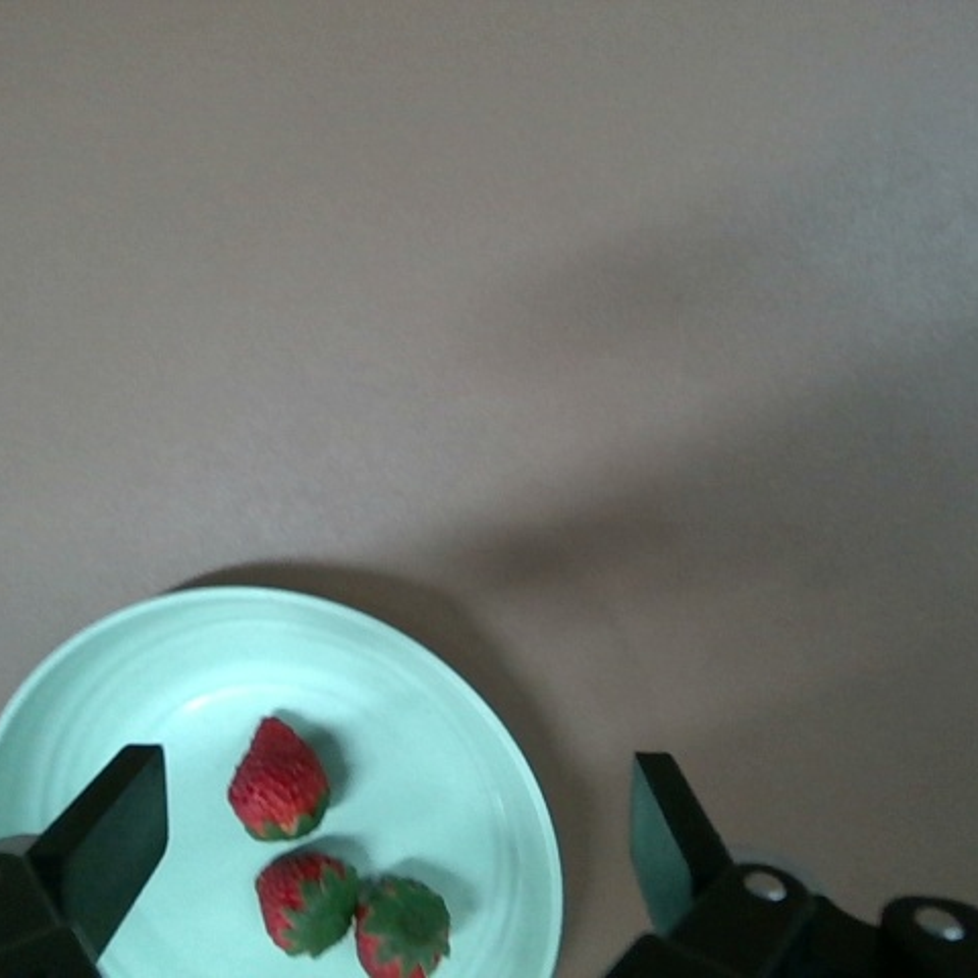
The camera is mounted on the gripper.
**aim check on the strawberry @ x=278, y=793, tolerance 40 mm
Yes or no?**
No.

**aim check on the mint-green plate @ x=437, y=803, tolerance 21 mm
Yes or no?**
No.

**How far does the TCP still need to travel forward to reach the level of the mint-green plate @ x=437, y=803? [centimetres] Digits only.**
9.7

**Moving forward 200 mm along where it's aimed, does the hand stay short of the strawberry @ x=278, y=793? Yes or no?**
No.

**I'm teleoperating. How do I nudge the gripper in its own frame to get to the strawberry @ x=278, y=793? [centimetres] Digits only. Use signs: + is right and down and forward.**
-4.4, 3.7, 7.9

